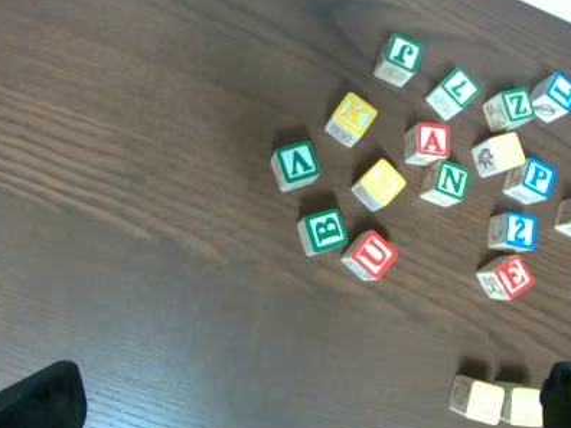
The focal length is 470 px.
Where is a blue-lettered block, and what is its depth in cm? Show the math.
Position in the image: (528, 180)
Opposite edges: (520, 202), (540, 162)
Size in pixels = sqrt((540 - 520)**2 + (202 - 162)**2) = 45 px
Actual size ~ 4.0 cm
Depth = focal length * actual size / size in pixels = 470 * 4.0 / 45 = 41.8 cm
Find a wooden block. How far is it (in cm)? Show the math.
Position in the image: (355, 114)
Opposite edges: (338, 138), (364, 101)
Size in pixels = sqrt((364 - 338)**2 + (138 - 101)**2) = 45 px
Actual size ~ 3.9 cm
Depth = focal length * actual size / size in pixels = 470 * 3.9 / 45 = 40.7 cm
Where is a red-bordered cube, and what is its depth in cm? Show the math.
Position in the image: (371, 254)
Opposite edges: (353, 241), (386, 270)
Size in pixels = sqrt((386 - 353)**2 + (270 - 241)**2) = 44 px
Actual size ~ 3.5 cm
Depth = focal length * actual size / size in pixels = 470 * 3.5 / 44 = 37.4 cm
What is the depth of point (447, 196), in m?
0.403
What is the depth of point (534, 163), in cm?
42.5
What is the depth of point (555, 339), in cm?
43.6
